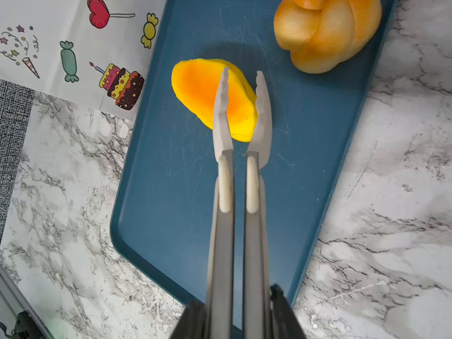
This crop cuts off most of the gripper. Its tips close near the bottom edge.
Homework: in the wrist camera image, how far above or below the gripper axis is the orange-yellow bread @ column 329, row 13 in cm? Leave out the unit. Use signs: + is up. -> 10.7
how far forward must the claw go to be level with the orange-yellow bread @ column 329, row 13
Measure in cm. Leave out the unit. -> 17.5
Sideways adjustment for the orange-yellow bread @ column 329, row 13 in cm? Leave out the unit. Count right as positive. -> 7.5
